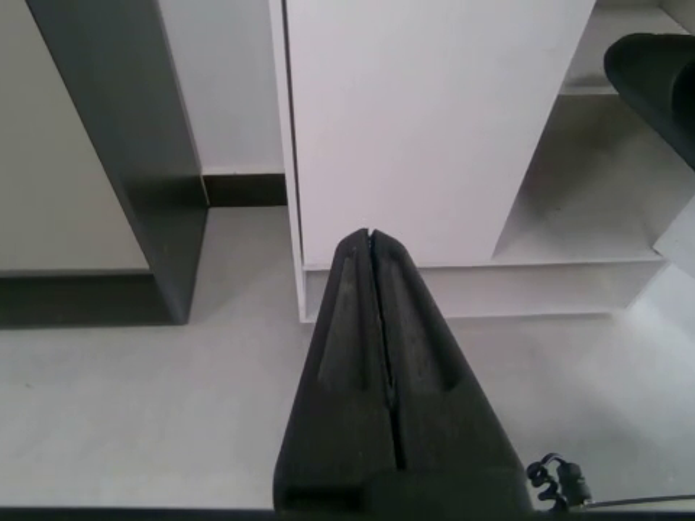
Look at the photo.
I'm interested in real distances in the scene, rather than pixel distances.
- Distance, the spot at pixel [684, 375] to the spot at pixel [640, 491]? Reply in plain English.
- In the real scene, the spot at pixel [684, 375] and the spot at pixel [640, 491] are separated by 22.4 cm, point to point.
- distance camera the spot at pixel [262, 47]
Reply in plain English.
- Seen from the camera, the spot at pixel [262, 47] lies at a depth of 72.6 cm.
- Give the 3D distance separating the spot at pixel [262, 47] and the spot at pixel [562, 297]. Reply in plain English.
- The distance separating the spot at pixel [262, 47] and the spot at pixel [562, 297] is roughly 63.3 cm.
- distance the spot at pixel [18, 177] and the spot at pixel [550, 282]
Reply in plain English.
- Between the spot at pixel [18, 177] and the spot at pixel [550, 282], the distance is 78.7 cm.
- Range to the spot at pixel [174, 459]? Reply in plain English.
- As far as I can tell, the spot at pixel [174, 459] is 64.1 cm from the camera.
